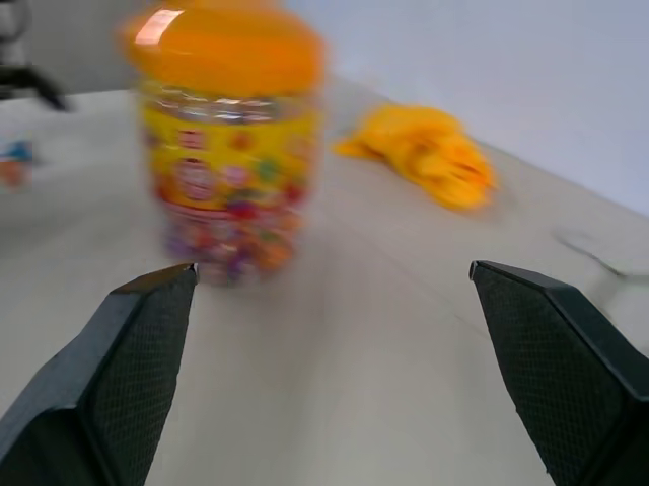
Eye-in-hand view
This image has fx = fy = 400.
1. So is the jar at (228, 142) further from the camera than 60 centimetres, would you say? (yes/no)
No.
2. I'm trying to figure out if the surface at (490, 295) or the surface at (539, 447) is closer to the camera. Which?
The surface at (539, 447).
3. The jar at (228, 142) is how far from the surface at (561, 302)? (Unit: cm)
24.2 centimetres.
